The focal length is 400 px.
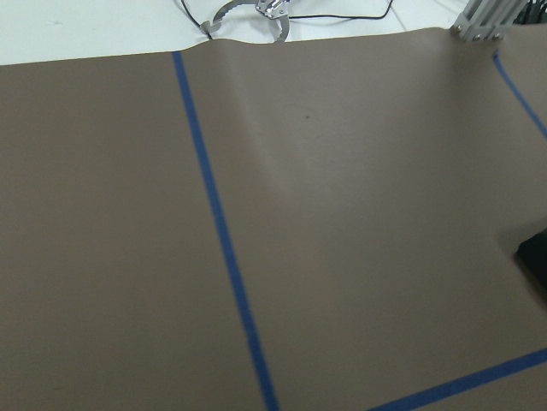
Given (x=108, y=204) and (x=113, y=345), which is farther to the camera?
(x=108, y=204)

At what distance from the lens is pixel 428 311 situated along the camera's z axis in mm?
348

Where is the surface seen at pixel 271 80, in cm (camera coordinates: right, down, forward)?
(-0.3, -14.2, 44.3)

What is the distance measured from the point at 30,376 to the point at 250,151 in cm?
25.3

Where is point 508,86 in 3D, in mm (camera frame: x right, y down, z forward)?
(311, -162, 527)

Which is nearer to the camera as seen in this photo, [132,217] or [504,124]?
[132,217]

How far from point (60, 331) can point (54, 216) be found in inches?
3.67

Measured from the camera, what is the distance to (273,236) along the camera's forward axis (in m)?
0.353

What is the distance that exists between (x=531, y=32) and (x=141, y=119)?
0.591 metres

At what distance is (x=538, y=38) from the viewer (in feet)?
1.960

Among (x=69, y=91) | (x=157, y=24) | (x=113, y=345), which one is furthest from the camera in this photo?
(x=157, y=24)

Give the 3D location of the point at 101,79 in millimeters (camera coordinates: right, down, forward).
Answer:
(-171, -127, 394)

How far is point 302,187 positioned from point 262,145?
60 mm

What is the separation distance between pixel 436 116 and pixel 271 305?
308 mm

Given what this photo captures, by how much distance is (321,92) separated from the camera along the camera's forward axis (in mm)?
450

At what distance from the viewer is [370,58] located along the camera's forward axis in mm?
495

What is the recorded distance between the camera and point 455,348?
1.105ft

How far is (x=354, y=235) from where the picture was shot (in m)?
0.371

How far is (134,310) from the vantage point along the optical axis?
0.983 ft

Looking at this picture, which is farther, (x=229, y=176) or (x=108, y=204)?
(x=229, y=176)

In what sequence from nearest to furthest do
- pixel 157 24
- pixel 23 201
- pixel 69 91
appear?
pixel 23 201
pixel 69 91
pixel 157 24

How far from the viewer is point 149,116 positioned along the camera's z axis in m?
0.385
